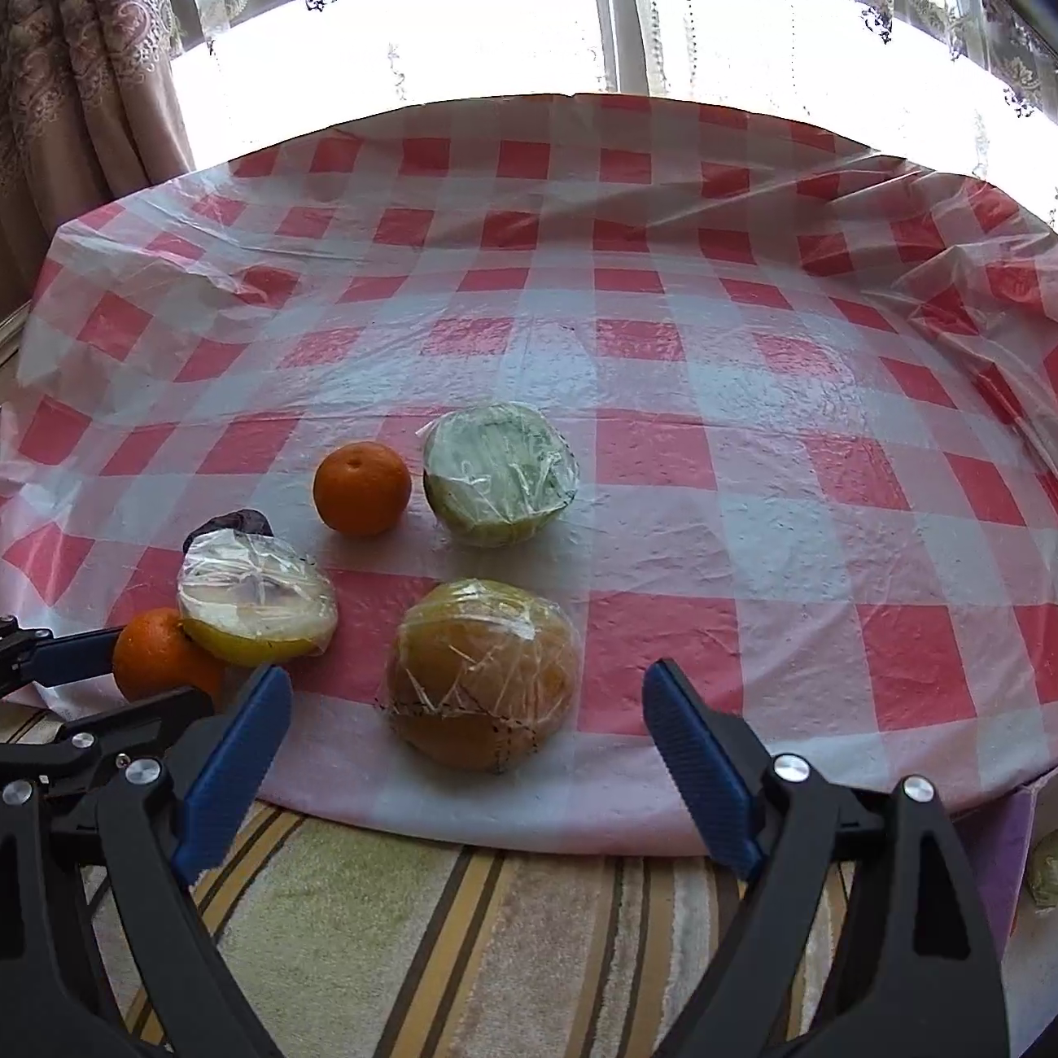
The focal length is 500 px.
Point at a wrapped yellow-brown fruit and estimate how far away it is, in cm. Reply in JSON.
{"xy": [478, 676], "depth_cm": 13.4}
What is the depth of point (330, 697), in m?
0.168
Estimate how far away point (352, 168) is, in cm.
45.9
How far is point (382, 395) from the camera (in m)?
0.285
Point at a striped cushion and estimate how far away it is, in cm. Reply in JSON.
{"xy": [430, 937], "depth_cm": 10.0}
